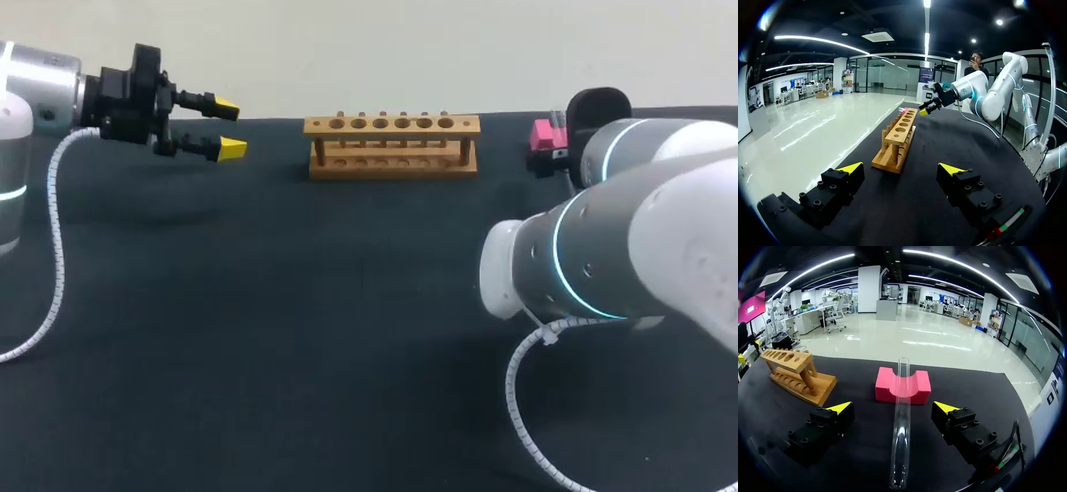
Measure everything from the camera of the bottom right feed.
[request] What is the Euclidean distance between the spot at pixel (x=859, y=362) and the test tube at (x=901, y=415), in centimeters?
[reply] About 16.2 centimeters.
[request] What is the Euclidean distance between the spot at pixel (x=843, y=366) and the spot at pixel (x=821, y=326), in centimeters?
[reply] About 404.1 centimeters.
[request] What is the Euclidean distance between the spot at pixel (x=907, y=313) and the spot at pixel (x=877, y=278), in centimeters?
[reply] About 212.4 centimeters.
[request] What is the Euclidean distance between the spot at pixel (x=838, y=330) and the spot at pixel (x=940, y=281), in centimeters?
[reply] About 584.0 centimeters.
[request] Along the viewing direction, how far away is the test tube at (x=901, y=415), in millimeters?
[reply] About 138 millimeters.
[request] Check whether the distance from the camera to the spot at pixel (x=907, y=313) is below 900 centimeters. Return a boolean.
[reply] True
